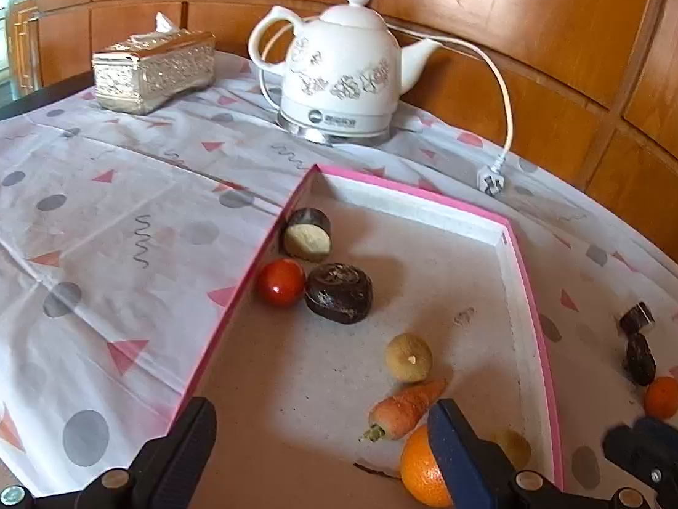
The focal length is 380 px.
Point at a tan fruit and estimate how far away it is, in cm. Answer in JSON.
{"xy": [409, 358], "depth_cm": 19.8}
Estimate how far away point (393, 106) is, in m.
0.422
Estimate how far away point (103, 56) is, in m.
0.389
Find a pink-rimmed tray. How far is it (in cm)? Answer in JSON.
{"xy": [488, 294], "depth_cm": 27.5}
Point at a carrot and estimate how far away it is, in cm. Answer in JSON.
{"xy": [404, 408], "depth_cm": 17.6}
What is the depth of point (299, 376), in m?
0.203
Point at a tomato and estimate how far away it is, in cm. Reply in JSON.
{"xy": [281, 281], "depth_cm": 21.9}
